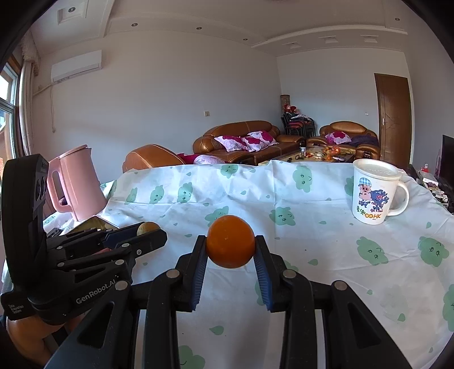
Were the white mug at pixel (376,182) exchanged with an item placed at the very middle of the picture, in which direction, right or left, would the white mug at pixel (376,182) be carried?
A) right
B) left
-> B
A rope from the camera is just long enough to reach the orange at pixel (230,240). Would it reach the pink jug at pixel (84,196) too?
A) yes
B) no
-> B
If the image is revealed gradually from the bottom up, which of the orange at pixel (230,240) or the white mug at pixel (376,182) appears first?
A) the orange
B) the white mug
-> A
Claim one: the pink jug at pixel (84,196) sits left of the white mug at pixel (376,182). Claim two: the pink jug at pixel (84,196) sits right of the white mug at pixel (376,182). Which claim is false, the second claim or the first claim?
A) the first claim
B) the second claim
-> B
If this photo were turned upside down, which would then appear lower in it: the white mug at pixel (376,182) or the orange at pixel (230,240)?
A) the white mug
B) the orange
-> A
